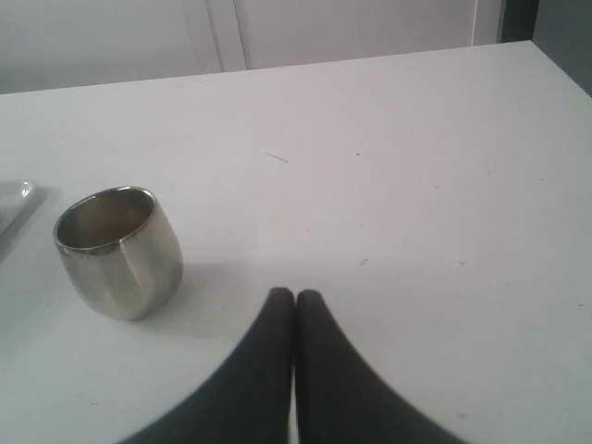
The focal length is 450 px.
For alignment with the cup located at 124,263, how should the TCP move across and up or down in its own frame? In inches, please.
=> You'd move 4.2 in left and 2.7 in down.
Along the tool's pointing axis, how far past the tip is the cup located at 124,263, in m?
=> Estimated 0.163 m.
